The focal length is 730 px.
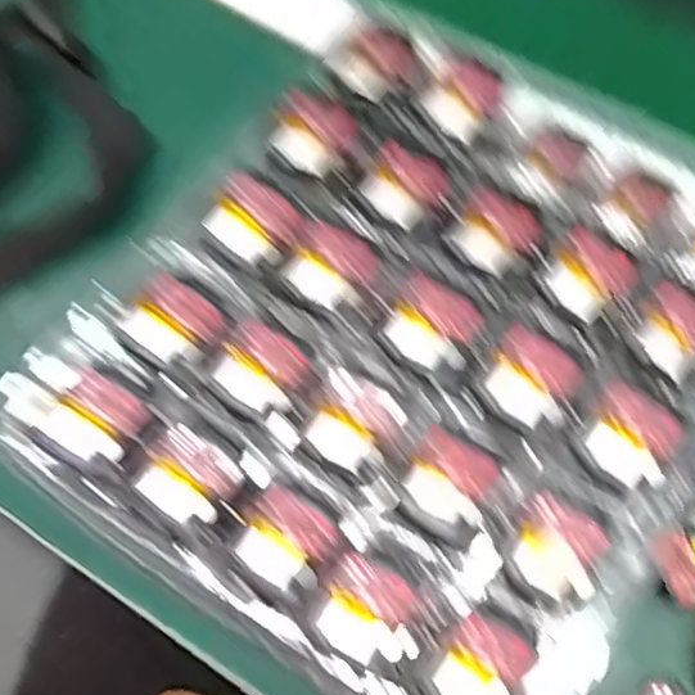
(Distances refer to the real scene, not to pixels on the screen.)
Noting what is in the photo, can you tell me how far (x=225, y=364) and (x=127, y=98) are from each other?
0.204m

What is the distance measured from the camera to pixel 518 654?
10.20 inches

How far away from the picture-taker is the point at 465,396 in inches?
12.28

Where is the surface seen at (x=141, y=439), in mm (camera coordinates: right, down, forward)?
(-84, 40, 316)

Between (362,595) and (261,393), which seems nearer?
(362,595)

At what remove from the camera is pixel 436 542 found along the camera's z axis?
288 mm

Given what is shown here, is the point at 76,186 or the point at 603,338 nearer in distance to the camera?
the point at 603,338

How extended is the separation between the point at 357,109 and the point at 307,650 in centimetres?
25.6

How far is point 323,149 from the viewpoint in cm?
37.3

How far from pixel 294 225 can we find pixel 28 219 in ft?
0.538

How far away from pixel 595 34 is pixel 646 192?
58.7 cm

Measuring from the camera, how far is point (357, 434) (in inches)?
12.09

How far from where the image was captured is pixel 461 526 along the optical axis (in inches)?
11.26

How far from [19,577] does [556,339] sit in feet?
1.712

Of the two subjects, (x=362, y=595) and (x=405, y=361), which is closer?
(x=362, y=595)

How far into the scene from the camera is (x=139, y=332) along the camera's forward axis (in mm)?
337

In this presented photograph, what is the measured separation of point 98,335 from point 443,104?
7.80 inches

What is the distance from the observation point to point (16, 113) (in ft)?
1.408

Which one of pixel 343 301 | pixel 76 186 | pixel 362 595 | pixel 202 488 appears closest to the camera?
pixel 362 595

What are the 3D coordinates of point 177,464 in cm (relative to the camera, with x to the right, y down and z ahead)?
(-6.9, 5.0, 31.1)

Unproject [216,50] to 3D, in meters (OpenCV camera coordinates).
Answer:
(-0.067, -0.158, 0.438)

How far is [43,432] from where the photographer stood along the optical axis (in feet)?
1.051

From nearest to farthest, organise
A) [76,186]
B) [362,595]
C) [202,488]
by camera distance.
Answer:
1. [362,595]
2. [202,488]
3. [76,186]
